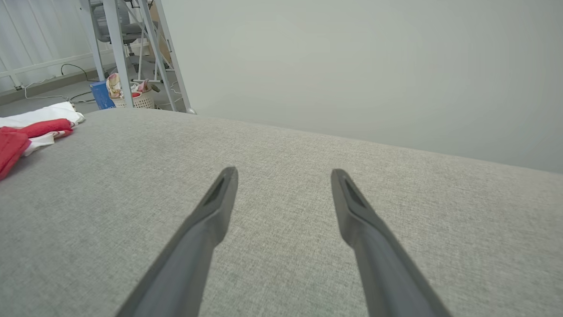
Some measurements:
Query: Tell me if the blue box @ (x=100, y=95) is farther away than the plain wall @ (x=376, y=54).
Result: yes
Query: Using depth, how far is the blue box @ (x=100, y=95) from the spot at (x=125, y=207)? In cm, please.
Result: 167.7 cm
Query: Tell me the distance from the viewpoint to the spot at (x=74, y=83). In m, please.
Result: 2.449 m
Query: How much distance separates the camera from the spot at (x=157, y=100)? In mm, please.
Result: 1633 mm
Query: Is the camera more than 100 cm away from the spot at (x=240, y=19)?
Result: no
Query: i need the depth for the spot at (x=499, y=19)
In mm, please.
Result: 320 mm
